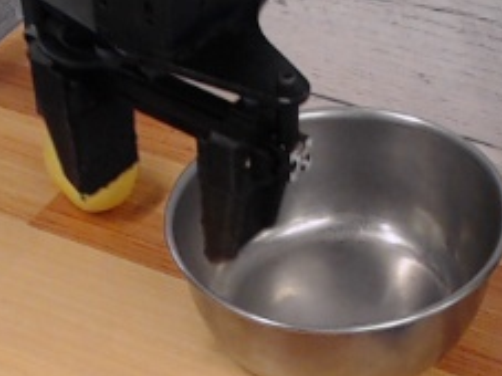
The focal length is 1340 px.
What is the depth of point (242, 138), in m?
0.36
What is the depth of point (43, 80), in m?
0.40
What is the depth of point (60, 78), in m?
0.39
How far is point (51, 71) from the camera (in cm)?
39.4
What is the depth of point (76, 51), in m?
0.40
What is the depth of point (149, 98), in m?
0.39
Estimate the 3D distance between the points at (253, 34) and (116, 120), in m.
0.07
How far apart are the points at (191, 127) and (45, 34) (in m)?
0.06
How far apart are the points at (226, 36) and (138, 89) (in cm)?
3.4
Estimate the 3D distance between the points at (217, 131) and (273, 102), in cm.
2.0
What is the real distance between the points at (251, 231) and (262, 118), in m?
0.05
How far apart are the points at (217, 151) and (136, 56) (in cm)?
3.4
